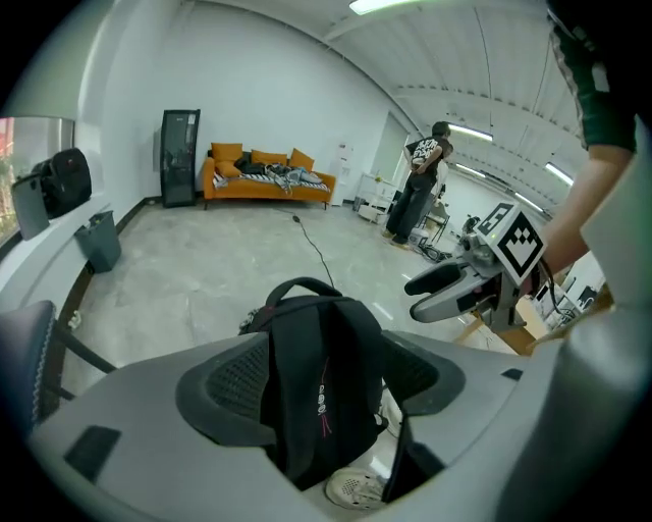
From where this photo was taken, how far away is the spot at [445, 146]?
1.35 m.
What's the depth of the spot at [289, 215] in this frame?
2.02 m.
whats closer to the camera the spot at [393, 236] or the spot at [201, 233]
The spot at [201, 233].
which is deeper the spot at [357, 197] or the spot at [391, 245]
The spot at [357, 197].
